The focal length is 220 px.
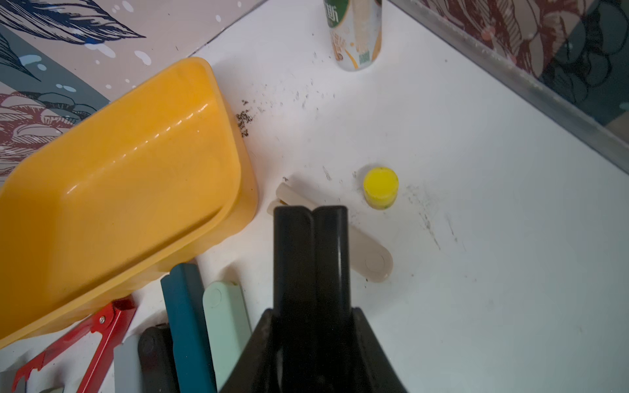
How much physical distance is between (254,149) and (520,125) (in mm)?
311

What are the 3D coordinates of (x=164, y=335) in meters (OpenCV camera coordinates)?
(-0.156, 0.140, 0.232)

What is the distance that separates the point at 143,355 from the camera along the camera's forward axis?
0.23 metres

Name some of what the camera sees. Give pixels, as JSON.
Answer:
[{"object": "storage box", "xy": [234, 153]}]

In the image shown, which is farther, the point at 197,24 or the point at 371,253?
the point at 197,24

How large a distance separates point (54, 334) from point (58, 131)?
0.38m

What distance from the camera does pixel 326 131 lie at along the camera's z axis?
11.43 inches

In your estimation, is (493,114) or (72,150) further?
(72,150)

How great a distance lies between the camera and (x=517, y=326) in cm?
18.0

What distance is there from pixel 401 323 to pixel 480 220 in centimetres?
11.8

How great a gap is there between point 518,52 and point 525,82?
3.7 cm

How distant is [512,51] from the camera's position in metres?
0.29

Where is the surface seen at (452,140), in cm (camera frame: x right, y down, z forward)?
(15.4, -5.6, 24.4)

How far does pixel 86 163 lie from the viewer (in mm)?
350

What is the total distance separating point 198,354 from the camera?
21.1 centimetres

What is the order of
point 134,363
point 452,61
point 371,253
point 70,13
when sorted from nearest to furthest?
1. point 371,253
2. point 134,363
3. point 452,61
4. point 70,13

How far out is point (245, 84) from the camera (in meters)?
0.36

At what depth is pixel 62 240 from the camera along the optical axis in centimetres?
33.2
